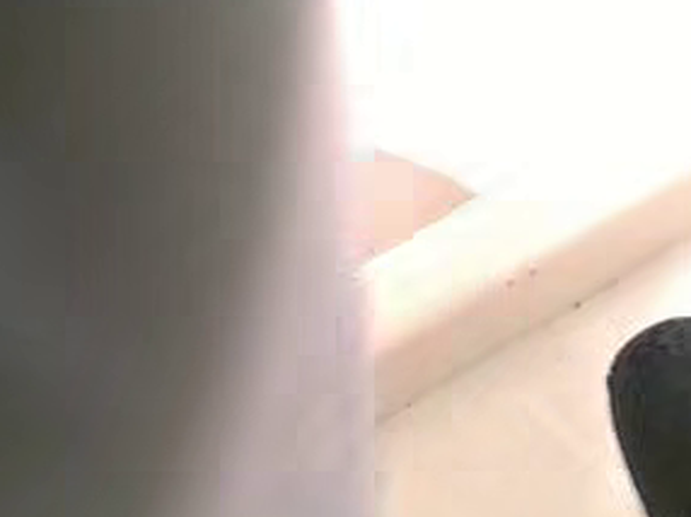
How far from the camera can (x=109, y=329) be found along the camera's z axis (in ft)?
0.213

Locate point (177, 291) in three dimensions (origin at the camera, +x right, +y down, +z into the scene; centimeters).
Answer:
(-1.2, 0.2, 6.9)

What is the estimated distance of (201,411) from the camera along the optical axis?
0.227ft

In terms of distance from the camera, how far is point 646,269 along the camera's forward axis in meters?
0.155

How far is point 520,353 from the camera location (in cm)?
14.0

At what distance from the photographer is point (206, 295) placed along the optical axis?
0.233 ft

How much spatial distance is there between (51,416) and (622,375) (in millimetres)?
53

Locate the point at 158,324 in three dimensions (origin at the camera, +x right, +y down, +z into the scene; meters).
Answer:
(-0.013, 0.005, 0.068)

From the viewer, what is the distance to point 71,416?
2.45 inches

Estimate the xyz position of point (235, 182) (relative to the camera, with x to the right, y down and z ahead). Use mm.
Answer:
(-9, -6, 78)

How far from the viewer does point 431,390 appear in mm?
135

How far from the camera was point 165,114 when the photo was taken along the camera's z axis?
0.081 m

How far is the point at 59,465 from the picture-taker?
0.062 m
